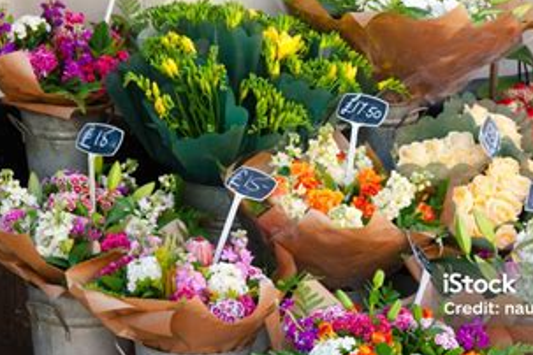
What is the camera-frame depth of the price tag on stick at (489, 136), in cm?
350.4
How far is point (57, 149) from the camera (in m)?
3.980
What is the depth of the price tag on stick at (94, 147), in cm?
345.1
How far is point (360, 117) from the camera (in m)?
3.469
